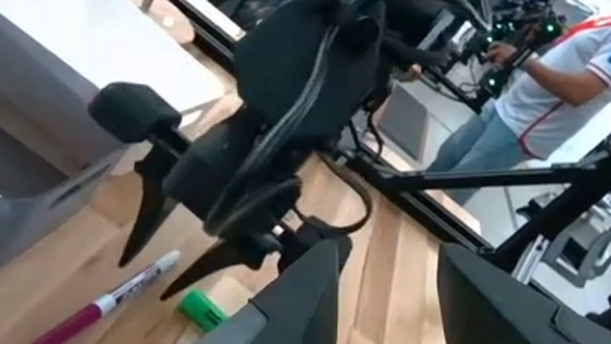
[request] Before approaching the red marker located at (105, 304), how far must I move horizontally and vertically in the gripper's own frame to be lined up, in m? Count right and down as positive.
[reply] [-0.181, 0.135]
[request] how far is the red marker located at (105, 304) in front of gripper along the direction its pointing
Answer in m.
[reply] 0.185
